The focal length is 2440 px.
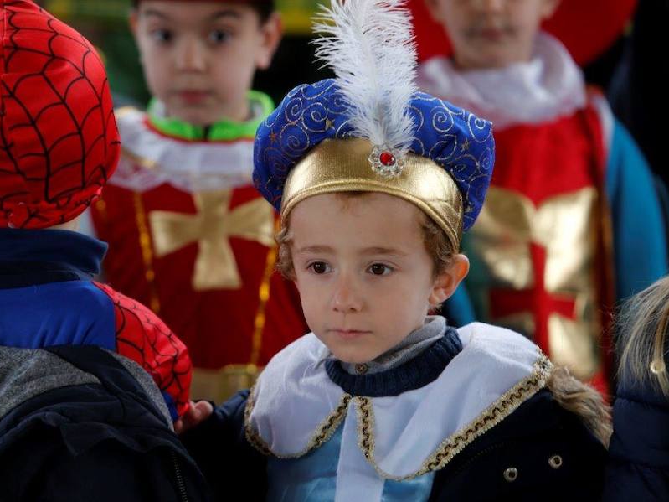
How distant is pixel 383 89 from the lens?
2768 millimetres

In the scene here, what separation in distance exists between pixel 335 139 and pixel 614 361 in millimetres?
2112

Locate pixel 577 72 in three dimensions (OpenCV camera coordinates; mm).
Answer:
(522, -384, 5256)

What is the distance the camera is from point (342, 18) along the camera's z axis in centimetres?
283

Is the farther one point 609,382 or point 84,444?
point 609,382

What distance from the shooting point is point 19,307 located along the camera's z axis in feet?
8.92

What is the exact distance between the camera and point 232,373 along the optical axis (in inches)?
182

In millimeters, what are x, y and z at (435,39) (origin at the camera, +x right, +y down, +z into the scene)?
(227, -473, 5474)

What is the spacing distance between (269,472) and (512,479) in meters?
0.43

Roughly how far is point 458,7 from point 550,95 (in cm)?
27

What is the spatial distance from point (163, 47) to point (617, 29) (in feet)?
4.07

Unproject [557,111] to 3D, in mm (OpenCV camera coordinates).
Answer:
(470, -295, 5155)

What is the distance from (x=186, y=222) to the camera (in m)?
4.67

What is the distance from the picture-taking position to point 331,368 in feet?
9.96

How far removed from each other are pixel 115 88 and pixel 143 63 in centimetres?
204

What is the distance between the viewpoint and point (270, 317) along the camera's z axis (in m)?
4.67

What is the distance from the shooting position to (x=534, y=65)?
5.22 meters

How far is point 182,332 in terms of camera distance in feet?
15.2

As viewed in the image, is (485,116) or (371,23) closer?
(371,23)

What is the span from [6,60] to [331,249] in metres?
0.43

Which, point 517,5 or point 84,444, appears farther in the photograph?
point 517,5
